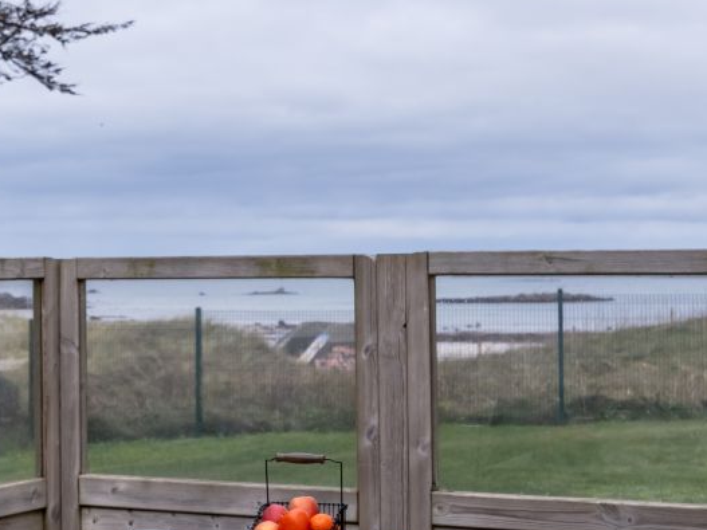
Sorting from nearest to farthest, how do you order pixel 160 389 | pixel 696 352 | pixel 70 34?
pixel 696 352, pixel 160 389, pixel 70 34

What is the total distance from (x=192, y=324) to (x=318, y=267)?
23.0 inches

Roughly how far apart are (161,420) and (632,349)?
1.81 m

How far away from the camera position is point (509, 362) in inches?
201

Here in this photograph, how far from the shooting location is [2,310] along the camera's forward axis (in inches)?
223

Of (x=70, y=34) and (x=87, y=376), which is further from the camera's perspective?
(x=70, y=34)

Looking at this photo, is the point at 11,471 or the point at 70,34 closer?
the point at 11,471

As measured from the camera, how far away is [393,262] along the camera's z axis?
5229 mm

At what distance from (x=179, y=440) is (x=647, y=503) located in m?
1.76

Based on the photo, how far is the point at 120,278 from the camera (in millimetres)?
5719

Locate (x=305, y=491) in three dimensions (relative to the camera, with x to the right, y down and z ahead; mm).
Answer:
(-170, 796, 5445)

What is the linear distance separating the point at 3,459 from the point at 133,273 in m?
0.83

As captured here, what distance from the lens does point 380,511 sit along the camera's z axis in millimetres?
5306

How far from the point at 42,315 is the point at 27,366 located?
20 centimetres

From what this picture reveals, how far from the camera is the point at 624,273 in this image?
16.1 feet

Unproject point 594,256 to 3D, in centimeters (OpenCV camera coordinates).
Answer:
(78, -3, 492)

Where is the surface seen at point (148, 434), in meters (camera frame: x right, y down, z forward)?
(-0.76, 0.62, 5.73)

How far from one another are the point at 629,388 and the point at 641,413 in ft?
0.29

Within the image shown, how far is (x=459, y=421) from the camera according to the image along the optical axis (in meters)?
5.20

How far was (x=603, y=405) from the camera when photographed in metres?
4.99

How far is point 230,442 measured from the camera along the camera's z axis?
18.4ft

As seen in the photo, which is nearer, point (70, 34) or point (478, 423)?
point (478, 423)

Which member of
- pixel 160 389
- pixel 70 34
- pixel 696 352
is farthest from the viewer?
pixel 70 34
